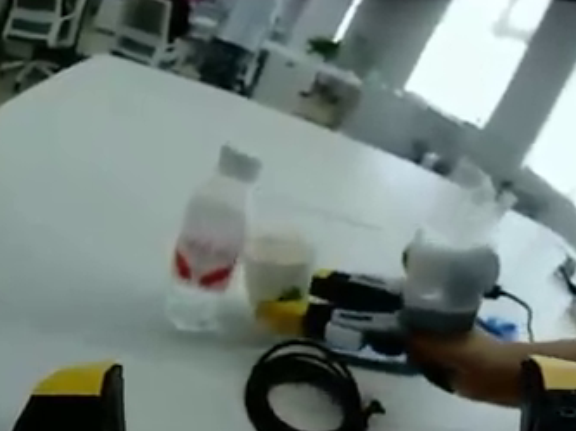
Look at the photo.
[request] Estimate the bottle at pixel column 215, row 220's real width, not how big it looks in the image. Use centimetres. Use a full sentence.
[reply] Width-wise, the bottle at pixel column 215, row 220 comes in at 5.1 cm.
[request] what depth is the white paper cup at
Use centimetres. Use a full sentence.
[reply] Measured from the camera, the white paper cup is 32.1 cm away.
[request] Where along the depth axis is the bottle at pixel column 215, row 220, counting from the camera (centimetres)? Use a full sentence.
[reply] The bottle at pixel column 215, row 220 is at a depth of 26.0 cm.
